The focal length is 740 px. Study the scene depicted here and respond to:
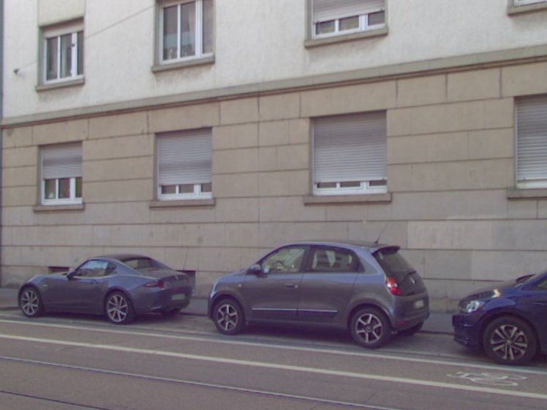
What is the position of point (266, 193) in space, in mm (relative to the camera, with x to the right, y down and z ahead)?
(-174, -252, 16122)

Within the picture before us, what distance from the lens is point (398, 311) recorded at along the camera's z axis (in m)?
10.8

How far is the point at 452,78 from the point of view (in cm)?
1426

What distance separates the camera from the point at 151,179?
17751mm

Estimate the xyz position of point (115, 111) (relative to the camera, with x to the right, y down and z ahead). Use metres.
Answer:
(-3.97, -2.28, 18.27)

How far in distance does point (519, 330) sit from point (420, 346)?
1.80 meters

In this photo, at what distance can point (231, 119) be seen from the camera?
16.7m

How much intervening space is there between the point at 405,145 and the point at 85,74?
8840 mm

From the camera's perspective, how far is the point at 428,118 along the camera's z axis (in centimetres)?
1447

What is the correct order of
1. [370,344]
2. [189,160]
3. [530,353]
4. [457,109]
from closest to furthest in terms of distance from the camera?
[530,353], [370,344], [457,109], [189,160]

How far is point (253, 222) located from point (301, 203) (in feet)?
4.03

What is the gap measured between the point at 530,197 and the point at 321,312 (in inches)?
188

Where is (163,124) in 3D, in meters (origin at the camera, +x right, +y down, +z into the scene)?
(-2.66, -1.88, 17.62)

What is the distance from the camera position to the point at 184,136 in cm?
1750

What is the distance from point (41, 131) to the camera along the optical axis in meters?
19.7

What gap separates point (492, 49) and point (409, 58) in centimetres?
156

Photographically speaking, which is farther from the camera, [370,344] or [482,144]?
[482,144]

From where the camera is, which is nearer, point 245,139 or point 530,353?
point 530,353

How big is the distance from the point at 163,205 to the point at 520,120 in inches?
318

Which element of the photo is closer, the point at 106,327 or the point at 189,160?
the point at 106,327

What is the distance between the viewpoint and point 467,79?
14.1m

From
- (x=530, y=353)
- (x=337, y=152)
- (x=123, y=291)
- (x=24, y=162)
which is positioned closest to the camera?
(x=530, y=353)

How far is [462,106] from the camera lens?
1415 cm
